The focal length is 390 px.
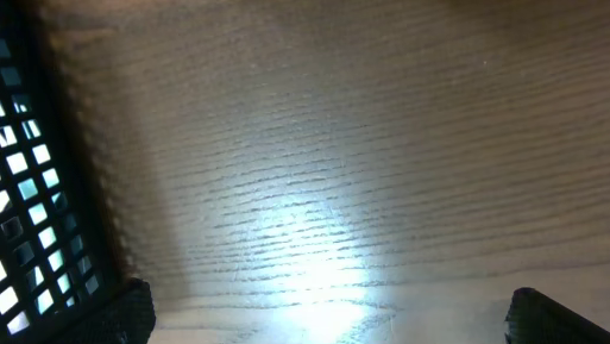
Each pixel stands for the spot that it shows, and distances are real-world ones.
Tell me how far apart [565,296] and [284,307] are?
0.522ft

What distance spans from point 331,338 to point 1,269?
0.168 metres

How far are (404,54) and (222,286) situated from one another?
0.164 m

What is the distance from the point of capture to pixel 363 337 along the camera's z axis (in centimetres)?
23.1

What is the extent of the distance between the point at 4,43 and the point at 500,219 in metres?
0.250

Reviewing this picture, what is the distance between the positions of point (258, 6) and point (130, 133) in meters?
0.095

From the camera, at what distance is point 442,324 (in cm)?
22.0

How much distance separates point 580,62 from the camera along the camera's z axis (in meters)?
0.167

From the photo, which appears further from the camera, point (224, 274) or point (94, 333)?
point (224, 274)

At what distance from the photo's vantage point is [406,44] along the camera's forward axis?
0.175 metres

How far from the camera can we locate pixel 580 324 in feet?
0.228

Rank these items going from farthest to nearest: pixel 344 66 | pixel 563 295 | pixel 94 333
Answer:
1. pixel 563 295
2. pixel 344 66
3. pixel 94 333

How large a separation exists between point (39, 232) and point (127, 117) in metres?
0.067

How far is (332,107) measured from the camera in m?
0.189

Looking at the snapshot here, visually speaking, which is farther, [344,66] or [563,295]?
[563,295]

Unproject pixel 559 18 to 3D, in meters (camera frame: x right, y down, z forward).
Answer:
(0.112, -0.068, 0.162)

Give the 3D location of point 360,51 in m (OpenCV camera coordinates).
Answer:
(0.026, -0.056, 0.179)

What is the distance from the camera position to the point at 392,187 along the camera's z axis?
7.79 inches

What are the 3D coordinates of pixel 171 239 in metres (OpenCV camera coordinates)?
(-0.076, 0.039, 0.226)

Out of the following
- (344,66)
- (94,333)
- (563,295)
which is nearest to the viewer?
(94,333)

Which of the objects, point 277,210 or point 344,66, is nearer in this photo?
point 344,66

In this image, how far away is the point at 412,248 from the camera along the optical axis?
20.8 centimetres

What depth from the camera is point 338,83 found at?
18.5cm
